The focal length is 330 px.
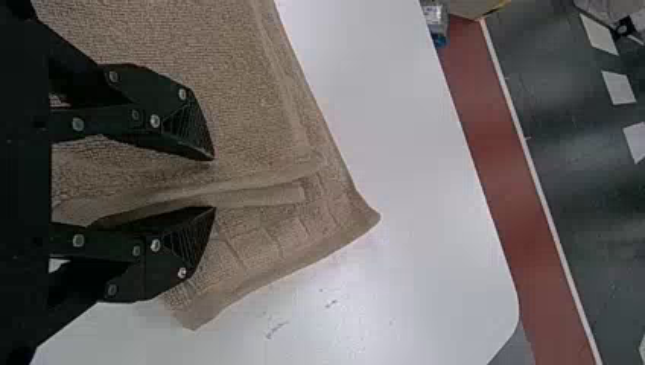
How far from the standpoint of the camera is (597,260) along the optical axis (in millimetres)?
2970

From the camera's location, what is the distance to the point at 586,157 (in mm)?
3539

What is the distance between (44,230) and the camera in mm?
103

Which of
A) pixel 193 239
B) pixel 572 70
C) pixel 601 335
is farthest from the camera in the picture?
pixel 572 70

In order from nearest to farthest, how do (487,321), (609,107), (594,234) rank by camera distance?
(487,321)
(594,234)
(609,107)

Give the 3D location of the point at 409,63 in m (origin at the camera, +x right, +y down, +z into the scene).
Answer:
(0.099, -0.141, 0.394)

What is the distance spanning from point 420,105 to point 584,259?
3.299 metres

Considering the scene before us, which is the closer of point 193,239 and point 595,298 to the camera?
point 193,239

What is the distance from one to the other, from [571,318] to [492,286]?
8.903 ft

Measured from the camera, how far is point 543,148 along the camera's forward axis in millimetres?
2854

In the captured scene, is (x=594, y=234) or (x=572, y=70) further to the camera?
(x=572, y=70)

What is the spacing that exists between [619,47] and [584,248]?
6081 millimetres

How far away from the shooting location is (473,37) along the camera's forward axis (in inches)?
100.39

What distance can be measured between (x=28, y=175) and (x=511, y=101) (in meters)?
3.109

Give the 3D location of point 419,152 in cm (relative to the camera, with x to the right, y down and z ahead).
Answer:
(10.1, -3.1, 36.5)

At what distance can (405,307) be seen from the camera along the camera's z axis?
29.7 cm

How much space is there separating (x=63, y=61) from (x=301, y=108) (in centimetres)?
16.8

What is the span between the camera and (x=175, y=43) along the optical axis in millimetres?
214

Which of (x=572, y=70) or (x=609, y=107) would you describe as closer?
(x=572, y=70)

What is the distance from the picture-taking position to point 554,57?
3.734 meters

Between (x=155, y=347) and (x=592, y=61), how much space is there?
6426 millimetres

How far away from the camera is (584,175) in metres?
3.360

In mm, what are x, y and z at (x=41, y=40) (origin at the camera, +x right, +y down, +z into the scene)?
(-93, -46, 107)
